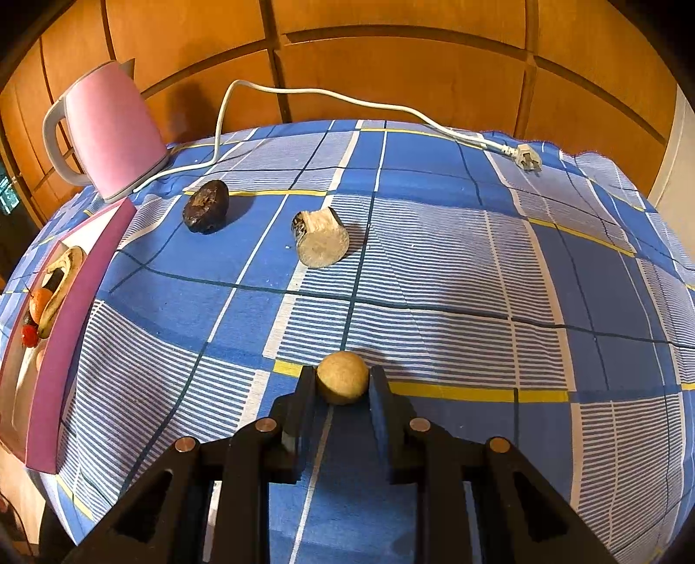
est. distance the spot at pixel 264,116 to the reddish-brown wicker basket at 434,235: Not found
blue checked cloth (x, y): 435,260
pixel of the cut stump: 321,243
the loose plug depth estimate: 226 mm
